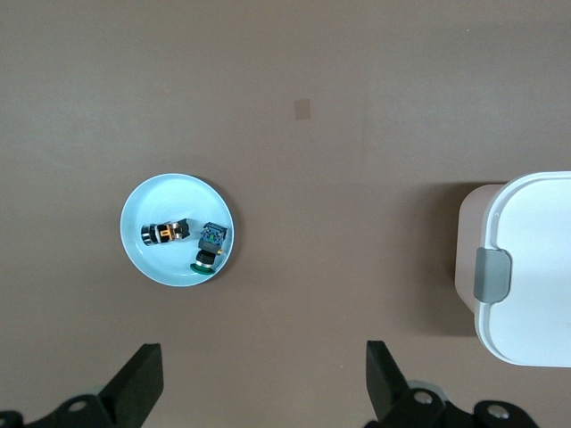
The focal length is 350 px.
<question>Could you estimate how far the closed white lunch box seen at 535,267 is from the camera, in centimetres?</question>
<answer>Approximately 40.1 cm.</answer>
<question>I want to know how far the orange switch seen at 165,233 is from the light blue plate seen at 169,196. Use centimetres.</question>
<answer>Approximately 6.4 cm.</answer>
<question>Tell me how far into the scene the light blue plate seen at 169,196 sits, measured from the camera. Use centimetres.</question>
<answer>Approximately 55.7 cm.</answer>
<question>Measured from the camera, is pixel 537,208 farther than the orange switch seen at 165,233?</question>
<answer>No.</answer>
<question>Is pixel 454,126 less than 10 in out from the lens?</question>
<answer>No.</answer>
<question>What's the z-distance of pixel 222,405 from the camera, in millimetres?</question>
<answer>Approximately 614 mm.</answer>
